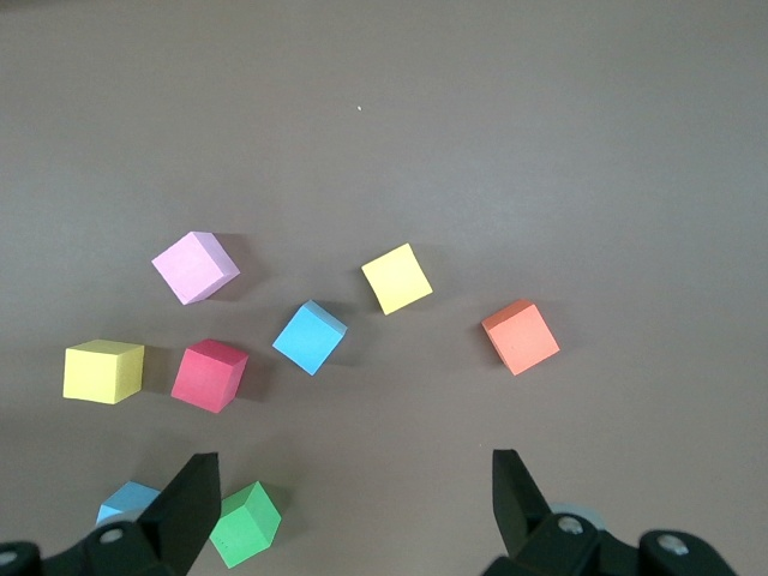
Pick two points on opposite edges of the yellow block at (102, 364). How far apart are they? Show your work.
Actual size ≈ 7.7 cm
Opposite edges: (100, 401), (105, 340)
Apparent size = √((105 - 100)² + (401 - 340)²) = 61 px
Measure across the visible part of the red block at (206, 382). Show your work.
Actual size ≈ 8.0 cm
Opposite edges: (199, 406), (220, 342)
Apparent size = √((220 - 199)² + (406 - 342)²) = 67 px
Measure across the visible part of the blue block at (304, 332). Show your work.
Actual size ≈ 5.8 cm
Opposite edges: (290, 322), (330, 352)
Apparent size = √((330 - 290)² + (352 - 322)²) = 50 px
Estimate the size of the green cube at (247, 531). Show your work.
Actual size ≈ 7.9 cm
Opposite edges: (228, 497), (259, 551)
Apparent size = √((259 - 228)² + (551 - 497)²) = 62 px
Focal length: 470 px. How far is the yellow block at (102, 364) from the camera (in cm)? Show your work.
Distance = focal length · actual size / apparent size = 470 · 7.7 / 61 = 59.3 cm
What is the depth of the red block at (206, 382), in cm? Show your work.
Distance = focal length · actual size / apparent size = 470 · 8.0 / 67 = 56.1 cm
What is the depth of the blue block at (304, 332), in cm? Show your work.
Distance = focal length · actual size / apparent size = 470 · 5.8 / 50 = 54.5 cm
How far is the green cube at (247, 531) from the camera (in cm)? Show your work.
Distance = focal length · actual size / apparent size = 470 · 7.9 / 62 = 59.9 cm
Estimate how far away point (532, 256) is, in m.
0.579
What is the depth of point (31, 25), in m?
0.571
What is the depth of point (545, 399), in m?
0.594
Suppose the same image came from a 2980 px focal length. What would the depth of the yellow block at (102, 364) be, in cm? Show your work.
Distance = focal length · actual size / apparent size = 2980 · 7.7 / 61 = 376.2 cm
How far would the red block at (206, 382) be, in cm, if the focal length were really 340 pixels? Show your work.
Distance = focal length · actual size / apparent size = 340 · 8.0 / 67 = 40.6 cm
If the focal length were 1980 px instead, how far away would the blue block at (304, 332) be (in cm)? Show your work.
Distance = focal length · actual size / apparent size = 1980 · 5.8 / 50 = 229.7 cm
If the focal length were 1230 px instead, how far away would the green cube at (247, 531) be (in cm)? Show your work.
Distance = focal length · actual size / apparent size = 1230 · 7.9 / 62 = 156.7 cm
